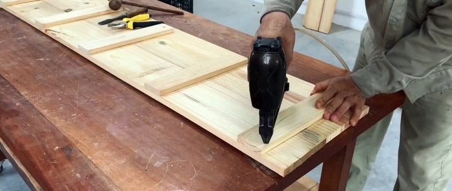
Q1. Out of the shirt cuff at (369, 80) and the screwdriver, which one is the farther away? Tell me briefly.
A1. The screwdriver, I'd say.

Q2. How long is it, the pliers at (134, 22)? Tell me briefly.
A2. close to 0.7 ft

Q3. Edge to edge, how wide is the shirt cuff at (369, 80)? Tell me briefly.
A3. Maybe 0.4 ft.

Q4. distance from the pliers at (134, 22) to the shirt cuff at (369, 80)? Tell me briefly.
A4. I'd say 2.9 ft.

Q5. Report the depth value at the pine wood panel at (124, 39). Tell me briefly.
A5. It's about 6.9 ft away.

